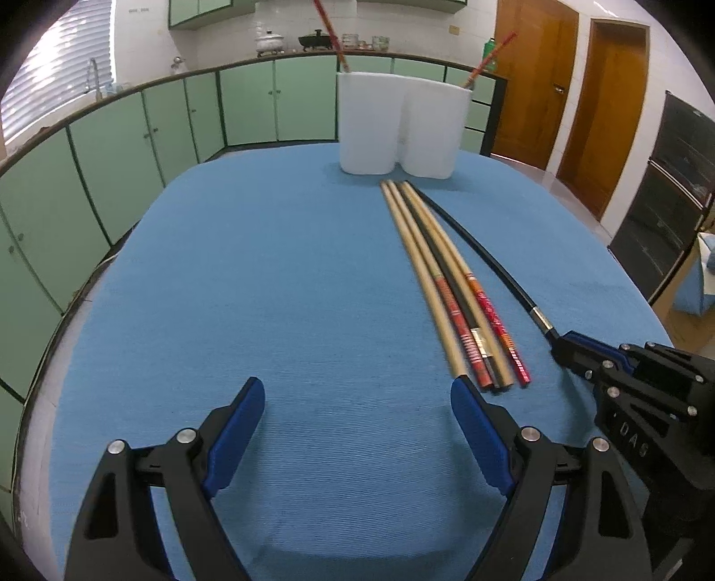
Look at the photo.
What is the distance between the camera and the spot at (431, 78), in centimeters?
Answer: Somewhere near 133.7 cm.
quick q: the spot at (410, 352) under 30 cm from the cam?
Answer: Yes
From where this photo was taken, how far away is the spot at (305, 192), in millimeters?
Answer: It's roughly 257 mm from the lens.
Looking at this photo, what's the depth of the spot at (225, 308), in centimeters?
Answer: I'd say 15.8 cm.
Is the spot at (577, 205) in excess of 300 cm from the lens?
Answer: No
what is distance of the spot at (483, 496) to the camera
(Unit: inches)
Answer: It's roughly 3.7 in from the lens.
